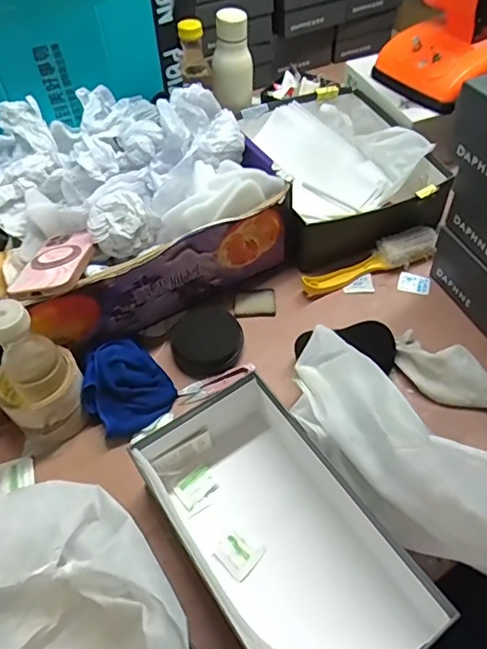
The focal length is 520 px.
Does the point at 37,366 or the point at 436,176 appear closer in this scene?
the point at 37,366

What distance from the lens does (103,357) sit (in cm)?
63.6

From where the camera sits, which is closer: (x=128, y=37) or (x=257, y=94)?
(x=128, y=37)

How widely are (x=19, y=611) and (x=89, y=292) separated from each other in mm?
318

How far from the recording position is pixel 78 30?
2.207ft

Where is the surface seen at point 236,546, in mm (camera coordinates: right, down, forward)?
(-6, 227, 541)

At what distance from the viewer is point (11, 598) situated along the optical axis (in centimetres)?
48.7

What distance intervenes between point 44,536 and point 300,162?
2.169 feet

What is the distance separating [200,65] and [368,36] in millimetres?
438

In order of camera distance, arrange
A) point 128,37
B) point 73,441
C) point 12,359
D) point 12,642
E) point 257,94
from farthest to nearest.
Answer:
point 257,94 > point 128,37 > point 73,441 > point 12,359 > point 12,642

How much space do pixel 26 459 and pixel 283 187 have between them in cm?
44.8

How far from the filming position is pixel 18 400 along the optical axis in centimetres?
60.0

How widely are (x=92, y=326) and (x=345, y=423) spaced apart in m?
0.34

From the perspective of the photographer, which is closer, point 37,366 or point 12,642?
point 12,642

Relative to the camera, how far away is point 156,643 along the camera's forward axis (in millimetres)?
425

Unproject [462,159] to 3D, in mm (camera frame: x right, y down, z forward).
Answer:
(258, -194, 593)

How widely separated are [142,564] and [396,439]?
25.4cm

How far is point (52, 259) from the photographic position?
61.8 centimetres

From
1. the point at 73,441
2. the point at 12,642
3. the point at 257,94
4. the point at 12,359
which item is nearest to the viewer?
the point at 12,642

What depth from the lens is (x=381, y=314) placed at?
71.1 cm

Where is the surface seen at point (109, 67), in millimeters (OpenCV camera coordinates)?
(-182, -351, 718)

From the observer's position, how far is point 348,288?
0.74 m

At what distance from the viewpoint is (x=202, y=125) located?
26.81 inches
